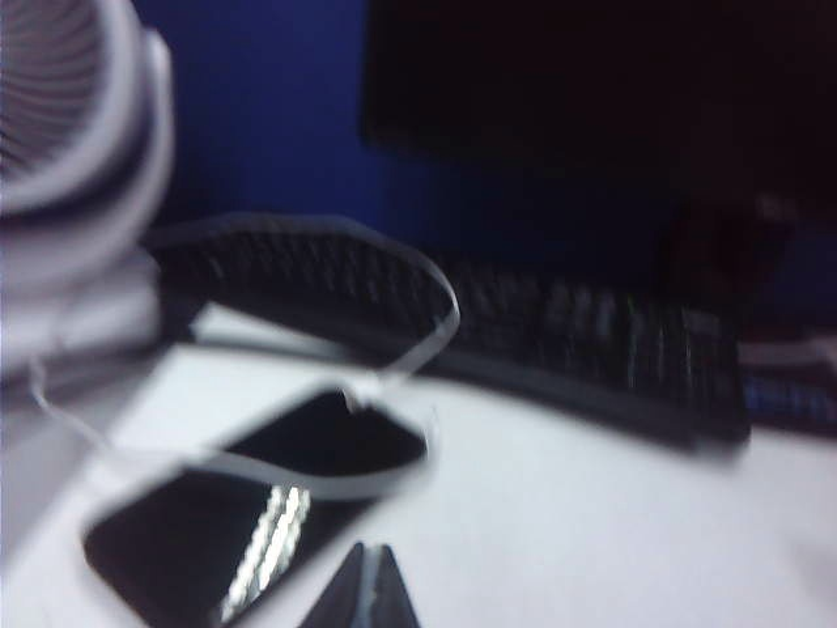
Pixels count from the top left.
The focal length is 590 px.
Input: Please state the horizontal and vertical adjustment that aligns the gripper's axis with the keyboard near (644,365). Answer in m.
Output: 0.159 metres to the right, 0.158 metres down
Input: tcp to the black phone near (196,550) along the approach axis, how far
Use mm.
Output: Roughly 114 millimetres
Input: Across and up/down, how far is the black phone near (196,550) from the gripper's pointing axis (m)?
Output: 0.094 metres to the left, 0.138 metres down
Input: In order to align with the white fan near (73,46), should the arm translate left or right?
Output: Left
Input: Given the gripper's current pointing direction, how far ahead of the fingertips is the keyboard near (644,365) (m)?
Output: Roughly 0.291 metres
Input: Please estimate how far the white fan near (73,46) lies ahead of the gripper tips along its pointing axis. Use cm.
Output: Roughly 36.1 centimetres
